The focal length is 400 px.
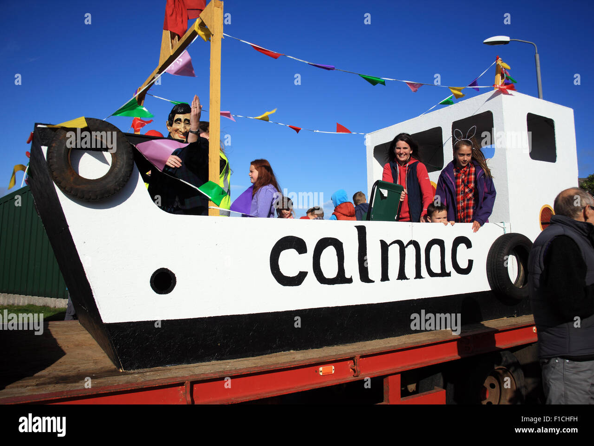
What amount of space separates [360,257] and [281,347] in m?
0.88

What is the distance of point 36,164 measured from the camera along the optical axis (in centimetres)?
252

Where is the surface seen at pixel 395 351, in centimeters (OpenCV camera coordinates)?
(72, 93, 288)

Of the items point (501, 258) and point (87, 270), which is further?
point (501, 258)

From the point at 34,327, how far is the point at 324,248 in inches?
111

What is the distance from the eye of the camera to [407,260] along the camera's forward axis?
10.6 feet

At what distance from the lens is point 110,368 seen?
2.29 meters

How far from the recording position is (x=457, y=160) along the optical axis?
412 centimetres

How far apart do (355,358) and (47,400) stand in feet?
5.70

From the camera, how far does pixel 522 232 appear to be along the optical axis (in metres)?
4.18

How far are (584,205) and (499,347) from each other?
167cm

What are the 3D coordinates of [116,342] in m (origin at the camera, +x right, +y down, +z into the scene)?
(-0.98, 0.65, 2.16)

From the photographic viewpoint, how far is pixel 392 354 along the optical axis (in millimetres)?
2873

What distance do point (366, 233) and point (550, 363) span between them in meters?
1.40

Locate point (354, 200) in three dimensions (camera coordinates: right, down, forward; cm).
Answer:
(90, -34, 621)

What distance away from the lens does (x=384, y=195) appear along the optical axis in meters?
3.50

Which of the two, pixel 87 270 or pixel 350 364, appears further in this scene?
pixel 350 364

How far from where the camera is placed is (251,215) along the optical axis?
325 cm

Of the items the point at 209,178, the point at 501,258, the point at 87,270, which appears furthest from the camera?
the point at 501,258

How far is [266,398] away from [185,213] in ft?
4.72

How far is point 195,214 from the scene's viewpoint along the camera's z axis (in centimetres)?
287

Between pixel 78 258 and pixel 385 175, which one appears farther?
pixel 385 175

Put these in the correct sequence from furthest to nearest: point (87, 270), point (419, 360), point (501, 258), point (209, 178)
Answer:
point (501, 258) → point (419, 360) → point (209, 178) → point (87, 270)
